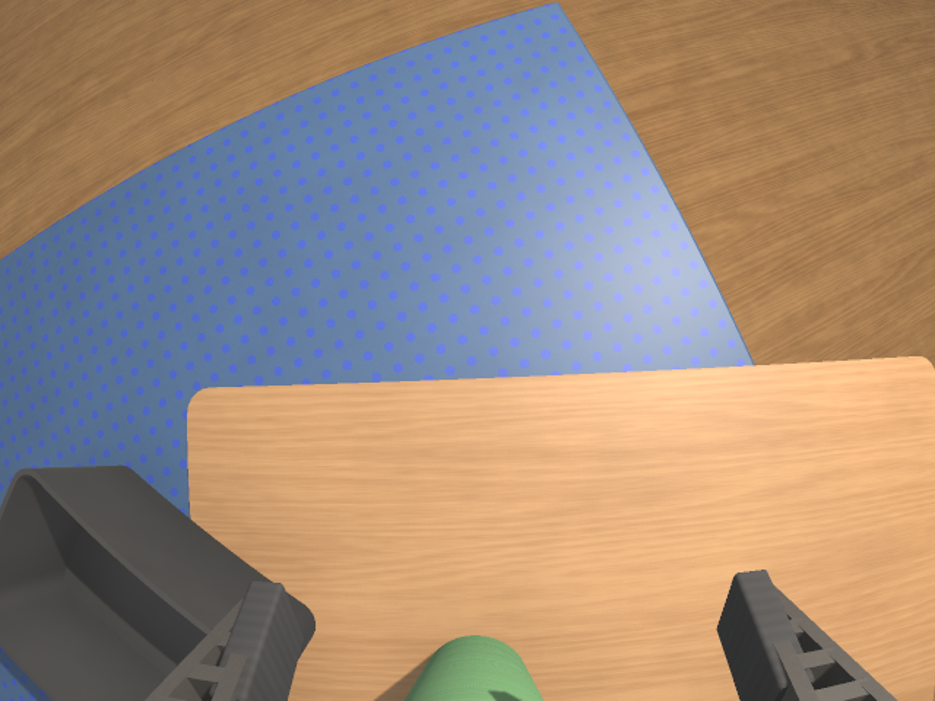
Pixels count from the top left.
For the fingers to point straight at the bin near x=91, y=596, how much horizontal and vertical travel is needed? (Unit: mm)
209 millimetres left, then 124 millimetres down
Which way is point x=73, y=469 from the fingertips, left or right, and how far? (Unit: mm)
181 millimetres left
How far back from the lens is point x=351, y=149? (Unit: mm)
277 millimetres
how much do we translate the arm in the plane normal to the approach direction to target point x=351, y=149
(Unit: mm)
73 millimetres left, then 54 millimetres up
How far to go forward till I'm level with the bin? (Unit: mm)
92 millimetres
